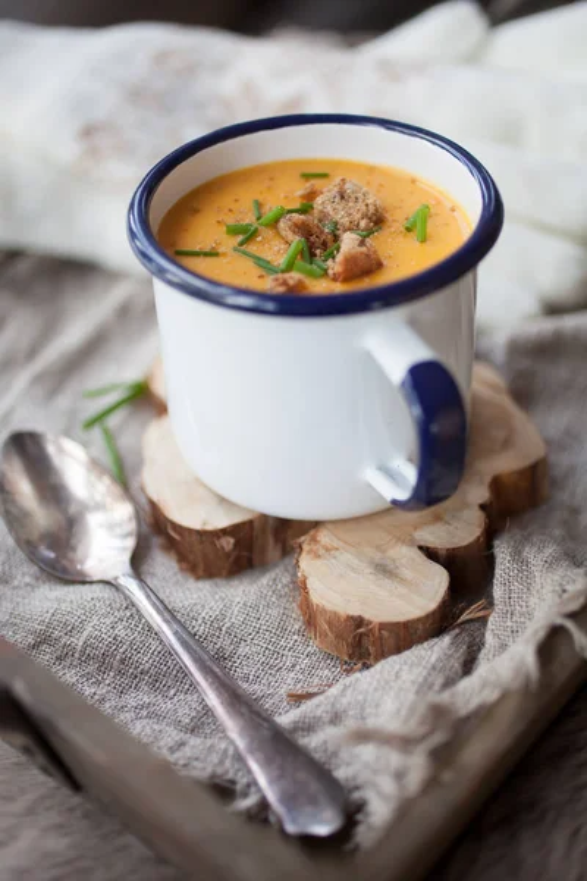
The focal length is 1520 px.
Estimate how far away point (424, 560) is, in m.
0.37
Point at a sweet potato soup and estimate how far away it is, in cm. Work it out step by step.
Location: (311, 226)
Opposite edges: (159, 229), (467, 223)
Size in pixels = sqrt((467 - 159)^2 + (229 - 223)^2) = 308 px
Physical size: about 7.5 cm
Depth = focal length * physical size / size in pixels = 1520 * 7.5 / 308 = 37.0 cm
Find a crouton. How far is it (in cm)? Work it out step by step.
Location: (348, 206)
Opposite edges: (316, 200), (383, 213)
Size in pixels = sqrt((383 - 316)^2 + (213 - 200)^2) = 68 px
Physical size: about 1.7 cm
Depth = focal length * physical size / size in pixels = 1520 * 1.7 / 68 = 38.0 cm
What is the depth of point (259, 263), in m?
0.36
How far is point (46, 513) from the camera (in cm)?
40.2
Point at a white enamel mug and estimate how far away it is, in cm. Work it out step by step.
Location: (320, 353)
Opposite edges: (303, 115), (335, 517)
Size in pixels = sqrt((335 - 303)^2 + (517 - 115)^2) = 403 px
Physical size: about 9.4 cm
Depth = focal length * physical size / size in pixels = 1520 * 9.4 / 403 = 35.5 cm
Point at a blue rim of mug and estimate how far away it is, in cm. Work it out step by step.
Location: (322, 301)
Opposite edges: (128, 231), (501, 228)
Size in pixels = sqrt((501 - 128)^2 + (231 - 228)^2) = 373 px
Physical size: about 8.3 cm
Depth = focal length * physical size / size in pixels = 1520 * 8.3 / 373 = 33.8 cm
